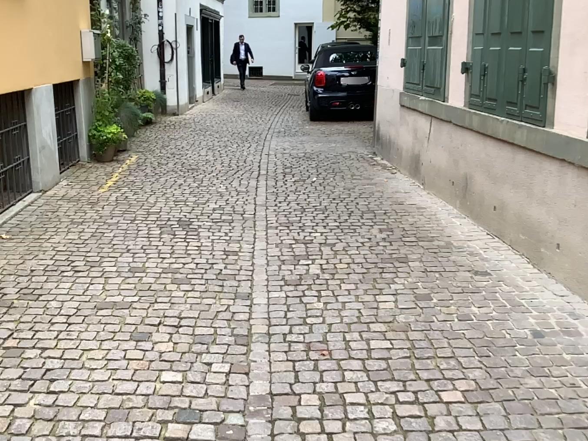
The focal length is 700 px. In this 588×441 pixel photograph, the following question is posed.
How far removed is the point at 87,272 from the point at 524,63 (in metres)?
3.11

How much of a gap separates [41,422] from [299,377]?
3.59ft

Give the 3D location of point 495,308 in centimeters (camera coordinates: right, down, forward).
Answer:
(106, 47, 379)

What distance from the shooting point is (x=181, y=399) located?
2.85 meters

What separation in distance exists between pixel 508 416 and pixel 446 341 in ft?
2.25

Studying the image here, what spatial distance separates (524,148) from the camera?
15.2 ft

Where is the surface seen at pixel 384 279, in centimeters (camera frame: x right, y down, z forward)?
(55, 36, 430)

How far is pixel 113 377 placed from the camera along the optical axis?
118 inches

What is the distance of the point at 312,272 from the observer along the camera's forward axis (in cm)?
444

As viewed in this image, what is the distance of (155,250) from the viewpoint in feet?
15.9

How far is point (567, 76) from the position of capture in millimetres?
4048

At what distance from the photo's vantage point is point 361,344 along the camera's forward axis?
339cm

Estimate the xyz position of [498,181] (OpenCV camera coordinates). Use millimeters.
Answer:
(1461, -282, 5104)

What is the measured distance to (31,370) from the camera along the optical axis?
3028 millimetres

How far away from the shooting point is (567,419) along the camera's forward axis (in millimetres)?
2730
